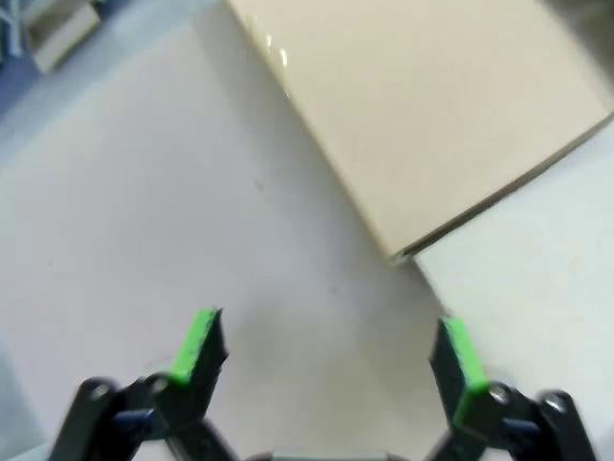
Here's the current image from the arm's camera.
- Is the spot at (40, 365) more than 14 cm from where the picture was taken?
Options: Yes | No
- Yes
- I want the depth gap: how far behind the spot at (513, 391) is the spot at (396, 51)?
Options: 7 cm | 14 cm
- 7 cm
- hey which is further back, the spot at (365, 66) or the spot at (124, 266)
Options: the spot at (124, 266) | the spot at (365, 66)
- the spot at (124, 266)
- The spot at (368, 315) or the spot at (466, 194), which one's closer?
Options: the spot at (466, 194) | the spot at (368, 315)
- the spot at (466, 194)
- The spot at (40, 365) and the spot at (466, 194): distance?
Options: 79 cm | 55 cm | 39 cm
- 39 cm
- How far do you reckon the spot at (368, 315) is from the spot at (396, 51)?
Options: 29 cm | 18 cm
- 18 cm
